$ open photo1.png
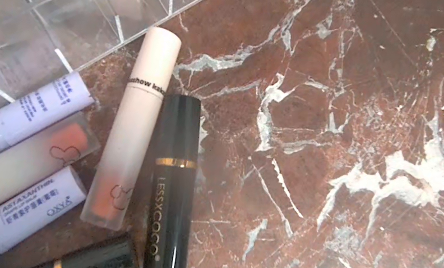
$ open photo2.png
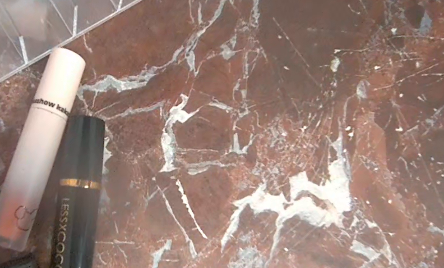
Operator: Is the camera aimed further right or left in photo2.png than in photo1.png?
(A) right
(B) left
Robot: A
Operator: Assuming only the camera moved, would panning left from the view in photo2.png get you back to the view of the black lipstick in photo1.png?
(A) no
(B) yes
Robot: B
